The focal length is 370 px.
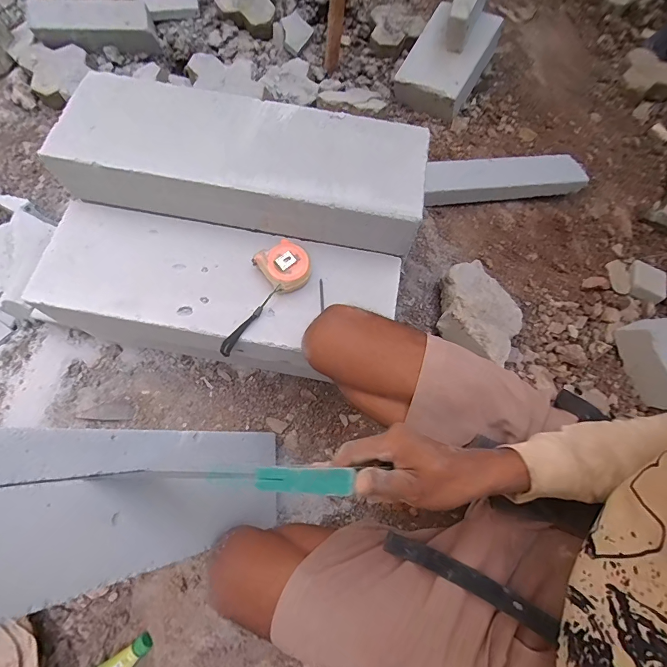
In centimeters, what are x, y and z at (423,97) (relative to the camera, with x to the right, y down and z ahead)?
(26.5, -70.0, 110.3)

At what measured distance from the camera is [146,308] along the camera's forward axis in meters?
0.594

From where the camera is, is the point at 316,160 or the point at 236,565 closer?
the point at 236,565

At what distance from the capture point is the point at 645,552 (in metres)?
0.285

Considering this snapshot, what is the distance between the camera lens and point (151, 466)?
0.435m

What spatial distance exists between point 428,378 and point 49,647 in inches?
35.29

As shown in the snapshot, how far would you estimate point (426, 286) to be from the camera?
903mm

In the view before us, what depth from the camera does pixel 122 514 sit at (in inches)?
15.70

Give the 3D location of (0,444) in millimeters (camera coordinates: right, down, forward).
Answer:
(-277, 92, 310)

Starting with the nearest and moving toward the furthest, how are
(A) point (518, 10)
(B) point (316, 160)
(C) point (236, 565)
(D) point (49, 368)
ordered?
(C) point (236, 565), (B) point (316, 160), (D) point (49, 368), (A) point (518, 10)

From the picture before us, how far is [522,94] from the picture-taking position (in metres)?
1.207

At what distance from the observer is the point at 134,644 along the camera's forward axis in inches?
26.68

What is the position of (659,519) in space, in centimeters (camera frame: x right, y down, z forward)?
(24.9, 14.2, 28.5)

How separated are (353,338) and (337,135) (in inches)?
14.31

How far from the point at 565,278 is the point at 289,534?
0.961 m

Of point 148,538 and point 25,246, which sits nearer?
point 148,538

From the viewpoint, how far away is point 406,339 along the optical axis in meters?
0.456

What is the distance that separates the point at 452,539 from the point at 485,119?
3.962ft

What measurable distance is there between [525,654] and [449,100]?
121.7 centimetres

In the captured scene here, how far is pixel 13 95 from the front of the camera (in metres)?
1.134

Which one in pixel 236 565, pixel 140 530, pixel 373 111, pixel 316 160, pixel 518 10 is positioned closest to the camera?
pixel 140 530

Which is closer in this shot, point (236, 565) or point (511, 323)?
point (236, 565)

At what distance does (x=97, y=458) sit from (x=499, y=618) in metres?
0.452
